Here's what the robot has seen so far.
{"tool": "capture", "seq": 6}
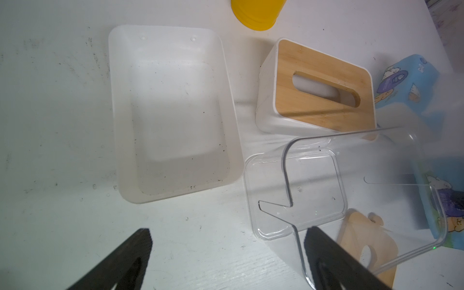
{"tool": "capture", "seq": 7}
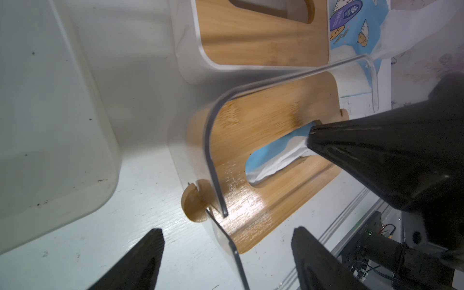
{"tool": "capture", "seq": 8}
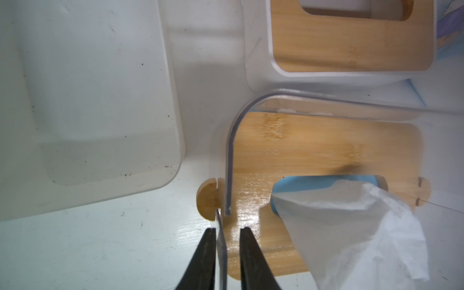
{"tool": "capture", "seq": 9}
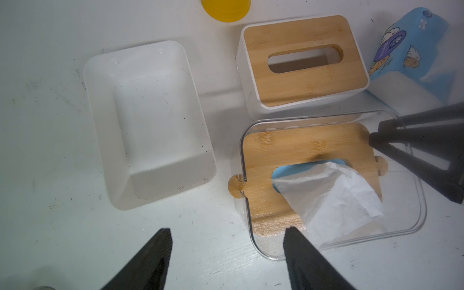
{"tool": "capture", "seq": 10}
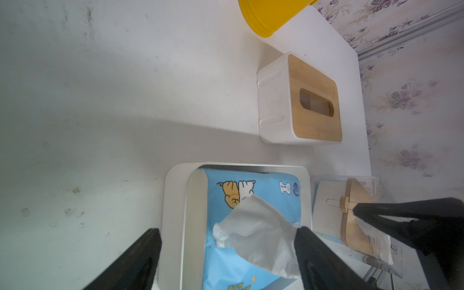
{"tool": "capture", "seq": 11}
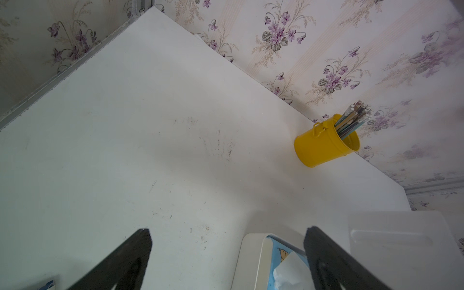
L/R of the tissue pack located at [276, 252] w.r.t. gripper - right
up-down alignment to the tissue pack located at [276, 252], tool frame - down 15.1 cm
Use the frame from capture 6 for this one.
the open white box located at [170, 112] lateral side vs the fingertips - left
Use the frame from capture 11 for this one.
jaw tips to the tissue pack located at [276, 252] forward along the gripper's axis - 8.2 cm
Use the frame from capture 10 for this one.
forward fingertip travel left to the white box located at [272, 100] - 17.9 cm
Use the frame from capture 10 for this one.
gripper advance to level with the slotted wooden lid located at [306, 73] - 21.1 cm
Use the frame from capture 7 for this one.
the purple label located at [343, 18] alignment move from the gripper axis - right 18.0 cm, up 13.7 cm
